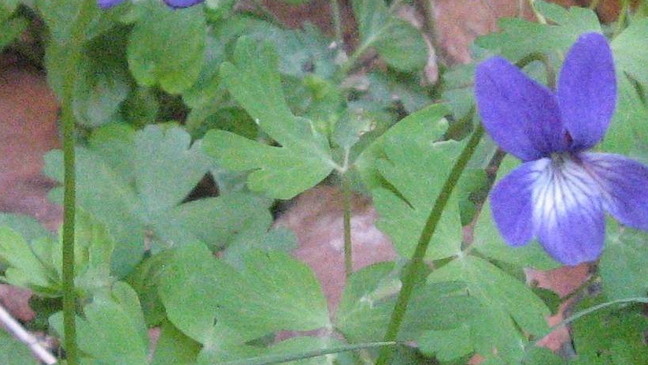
The estimated depth of the purple violet flower @ [564, 158] from the camera is 0.183 metres.
The breadth of the purple violet flower @ [564, 158] is about 0.023 metres.
The thin green stalk @ [69, 162] sits 0.192 metres from the camera.
